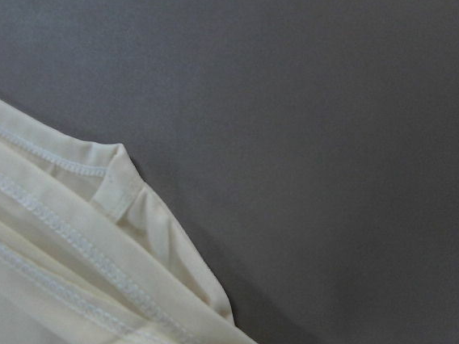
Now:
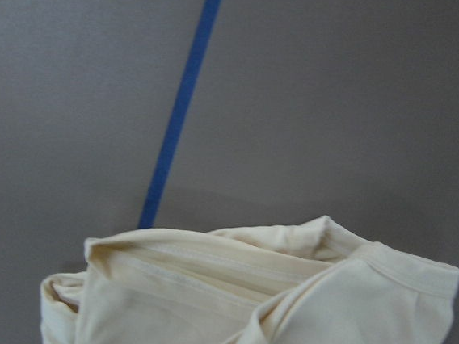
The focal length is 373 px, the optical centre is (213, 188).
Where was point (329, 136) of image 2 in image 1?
[108, 35]
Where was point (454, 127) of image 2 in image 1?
[259, 62]
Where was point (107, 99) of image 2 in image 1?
out of view
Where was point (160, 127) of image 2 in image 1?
out of view
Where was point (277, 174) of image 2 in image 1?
[33, 62]
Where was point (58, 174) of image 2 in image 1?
out of view
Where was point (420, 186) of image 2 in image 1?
[199, 122]
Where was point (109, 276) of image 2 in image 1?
out of view
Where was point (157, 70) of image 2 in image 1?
out of view
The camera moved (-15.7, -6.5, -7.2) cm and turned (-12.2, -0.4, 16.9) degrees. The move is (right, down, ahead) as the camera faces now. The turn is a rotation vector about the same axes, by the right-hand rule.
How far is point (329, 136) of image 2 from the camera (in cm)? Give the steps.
Same point in image 1: (108, 35)
Lens distortion: small
With the camera's turn undone = (108, 35) rotated by (12.2, 0.4, -16.9) degrees = (43, -23)
Shift in x = 43 - 329 = -286 px
Pixels from centre = 43 - 213 = -170 px
Depth = (focal length * move right - pixels from centre * move ahead) / shift = (373 * (-15.7) - (-170) * (-7.2)) / (-286) = (-5856.1 - 1224) / (-286) = -7080.1 / (-286) = 24.8 cm
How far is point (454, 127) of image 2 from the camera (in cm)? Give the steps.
Same point in image 1: (259, 62)
Lens distortion: small
With the camera's turn undone = (259, 62) rotated by (12.2, 0.4, -16.9) degrees = (211, -44)
Shift in x = 211 - 454 = -243 px
Pixels from centre = 211 - 213 = -2 px
Depth = (focal length * move right - pixels from centre * move ahead) / shift = (373 * (-15.7) - (-2) * (-7.2)) / (-243) = (-5856.1 - 14.4) / (-243) = -5870.5 / (-243) = 24.2 cm
